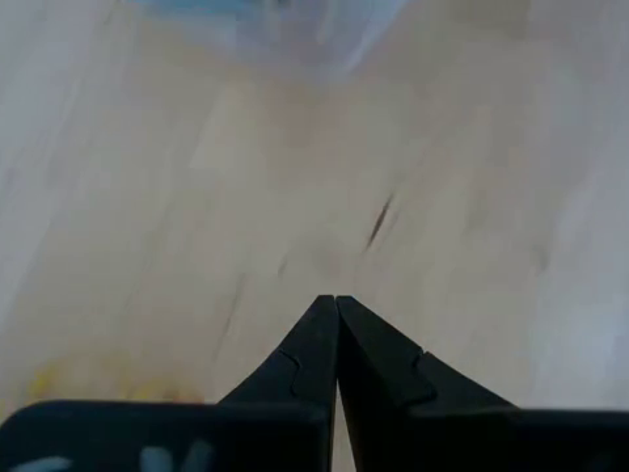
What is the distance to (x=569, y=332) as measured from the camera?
224mm

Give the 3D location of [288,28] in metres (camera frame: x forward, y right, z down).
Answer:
(0.222, -0.014, -0.109)

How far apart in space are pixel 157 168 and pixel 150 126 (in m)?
0.022

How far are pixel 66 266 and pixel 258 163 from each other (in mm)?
102

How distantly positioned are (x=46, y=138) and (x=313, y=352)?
0.186 metres

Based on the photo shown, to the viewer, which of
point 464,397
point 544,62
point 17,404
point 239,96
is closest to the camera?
point 464,397

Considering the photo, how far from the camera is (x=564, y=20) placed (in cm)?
25.7

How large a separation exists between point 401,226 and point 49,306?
170 mm

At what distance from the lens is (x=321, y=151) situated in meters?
0.216

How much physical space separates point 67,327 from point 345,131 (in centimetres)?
16.2

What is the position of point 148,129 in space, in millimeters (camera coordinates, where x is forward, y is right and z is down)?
(202, -81, -52)

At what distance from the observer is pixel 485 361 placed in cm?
21.3

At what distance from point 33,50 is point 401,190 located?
196 millimetres

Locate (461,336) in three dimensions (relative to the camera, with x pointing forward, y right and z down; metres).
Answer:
(0.213, 0.072, 0.049)

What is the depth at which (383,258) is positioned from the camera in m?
0.212

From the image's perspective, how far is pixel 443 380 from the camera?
0.065 metres

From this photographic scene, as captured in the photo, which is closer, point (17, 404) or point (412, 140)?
point (17, 404)

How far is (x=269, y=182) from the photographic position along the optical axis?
0.208 meters

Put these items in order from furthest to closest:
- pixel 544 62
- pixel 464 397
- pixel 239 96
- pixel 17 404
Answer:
pixel 544 62 → pixel 239 96 → pixel 17 404 → pixel 464 397

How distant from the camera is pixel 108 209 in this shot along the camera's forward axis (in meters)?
0.192

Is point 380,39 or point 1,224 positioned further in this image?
point 380,39

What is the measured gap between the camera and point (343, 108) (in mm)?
222

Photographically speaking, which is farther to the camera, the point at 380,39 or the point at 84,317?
the point at 380,39
